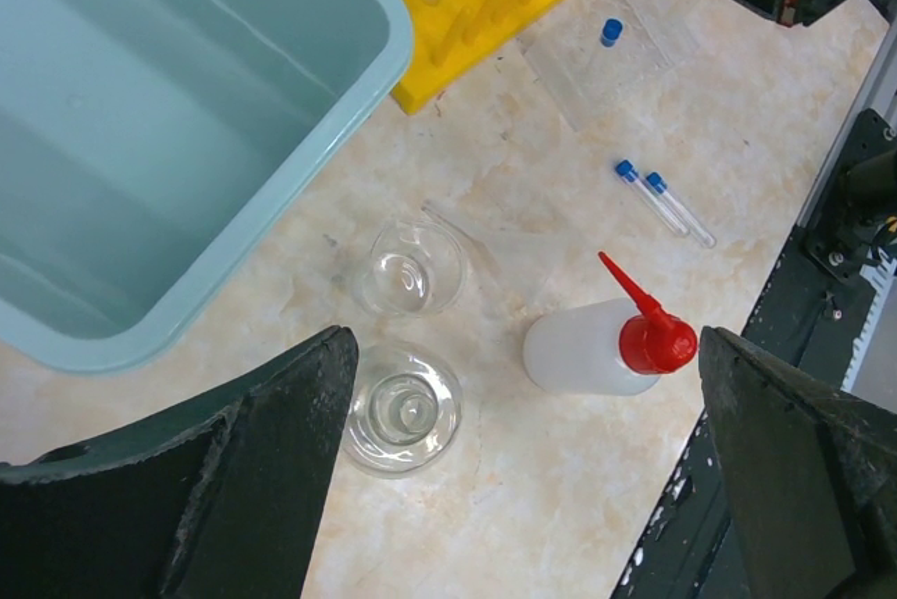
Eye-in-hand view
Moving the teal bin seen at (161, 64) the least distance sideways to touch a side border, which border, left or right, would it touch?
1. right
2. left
2.
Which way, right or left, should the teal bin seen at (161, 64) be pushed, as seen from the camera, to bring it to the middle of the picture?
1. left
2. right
2.
